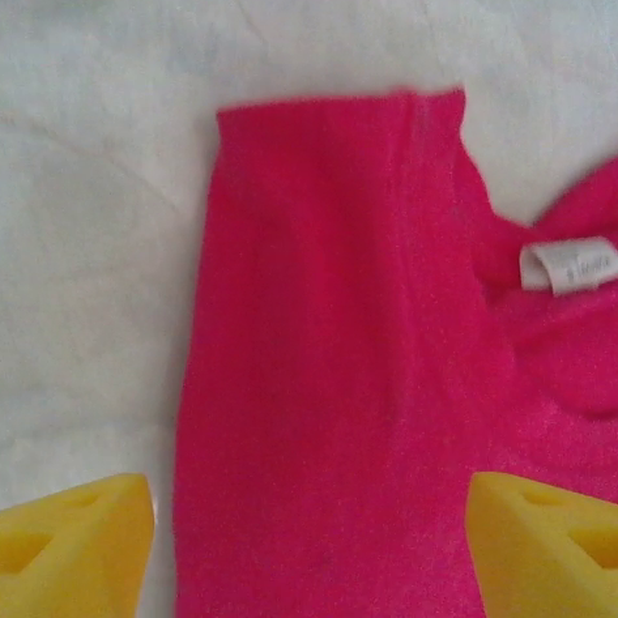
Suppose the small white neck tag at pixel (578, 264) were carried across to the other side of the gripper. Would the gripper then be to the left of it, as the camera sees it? No
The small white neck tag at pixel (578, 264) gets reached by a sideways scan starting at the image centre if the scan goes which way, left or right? Right
